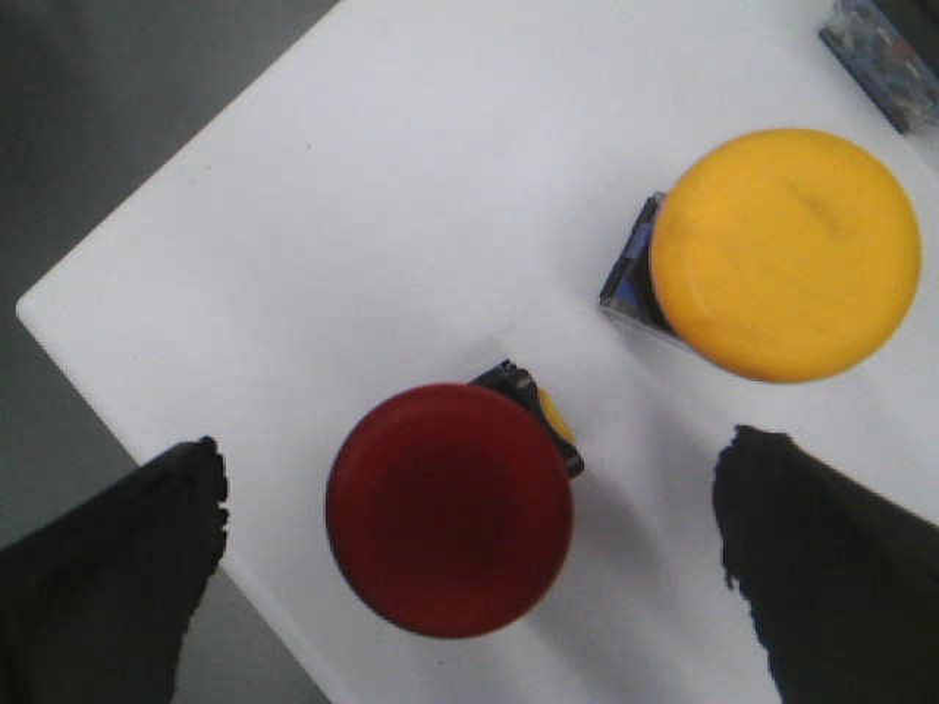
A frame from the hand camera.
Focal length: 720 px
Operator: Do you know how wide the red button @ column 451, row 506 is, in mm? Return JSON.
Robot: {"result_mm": 37}
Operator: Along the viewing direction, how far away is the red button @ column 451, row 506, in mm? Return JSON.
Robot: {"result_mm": 108}
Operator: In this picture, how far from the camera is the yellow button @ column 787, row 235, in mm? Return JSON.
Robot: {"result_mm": 106}
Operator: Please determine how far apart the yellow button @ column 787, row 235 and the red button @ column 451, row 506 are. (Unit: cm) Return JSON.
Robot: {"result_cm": 6.4}
